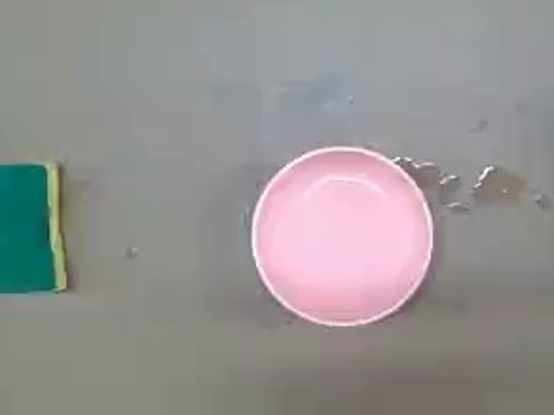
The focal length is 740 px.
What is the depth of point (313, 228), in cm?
58.5
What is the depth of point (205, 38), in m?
0.58
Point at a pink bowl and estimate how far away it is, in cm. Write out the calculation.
Position in the image: (342, 224)
Edge pixels: (253, 235), (431, 235)
Size in the image = 431 - 253 = 178 px
Actual size ~ 13.7 cm
Distance from the camera = focal length * actual size / size in the image = 740 * 13.7 / 178 = 57.0 cm
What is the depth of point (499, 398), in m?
0.62
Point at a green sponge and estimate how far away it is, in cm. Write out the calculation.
Position in the image: (12, 199)
Edge pixels: (9, 166), (17, 293)
Size in the image = sqrt((17 - 9)**2 + (293 - 166)**2) = 127 px
Actual size ~ 10.3 cm
Distance from the camera = focal length * actual size / size in the image = 740 * 10.3 / 127 = 60.0 cm
